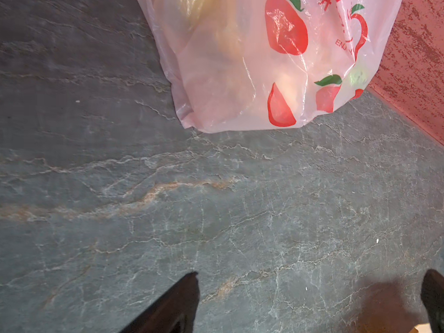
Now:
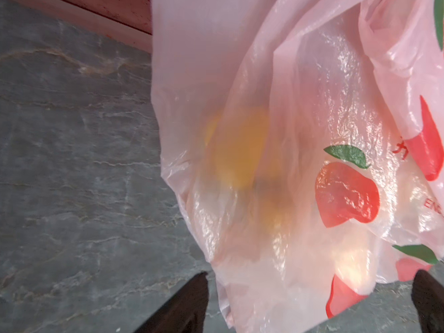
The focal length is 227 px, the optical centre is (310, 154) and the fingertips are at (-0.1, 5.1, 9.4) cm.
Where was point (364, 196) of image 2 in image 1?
[298, 32]
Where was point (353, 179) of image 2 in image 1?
[291, 16]
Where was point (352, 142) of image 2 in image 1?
out of view
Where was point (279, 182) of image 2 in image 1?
out of view
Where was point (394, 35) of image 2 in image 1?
out of view
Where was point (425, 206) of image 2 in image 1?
[336, 44]
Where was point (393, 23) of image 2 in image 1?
out of view
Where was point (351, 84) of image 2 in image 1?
out of view
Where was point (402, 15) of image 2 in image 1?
out of view
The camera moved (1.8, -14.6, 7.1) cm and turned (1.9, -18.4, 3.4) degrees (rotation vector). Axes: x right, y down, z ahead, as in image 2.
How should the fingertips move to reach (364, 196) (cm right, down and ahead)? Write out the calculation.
Match in image 1: (298, 32)
Lens distortion: small, but non-square pixels can throw off triangulation
Estimated depth ~ 16.9 cm
Right of the camera ~ 4.0 cm
Down from the camera ~ 2.9 cm
Offset = (right, down, depth) - fingertips = (4.0, 2.9, 16.9) - (-0.1, 5.1, 9.4) = (4.1, -2.2, 7.5) cm
Would the fingertips close on that exact spot? no
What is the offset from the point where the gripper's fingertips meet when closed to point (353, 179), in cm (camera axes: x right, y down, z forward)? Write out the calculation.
Match in image 1: (291, 16)
Lens distortion: small, but non-square pixels can throw off triangulation
Estimated depth ~ 16.4 cm
Right of the camera = (x - centre x) * depth / focal length = (353 - 310) * 16.4 / 227 = 3.1 cm
Down from the camera = (y - centre y) * depth / focal length = (179 - 154) * 16.4 / 227 = 1.8 cm
Offset = (right, down, depth) - fingertips = (3.1, 1.8, 16.4) - (-0.1, 5.1, 9.4) = (3.2, -3.3, 7.0) cm
Would the fingertips close on that exact spot? no
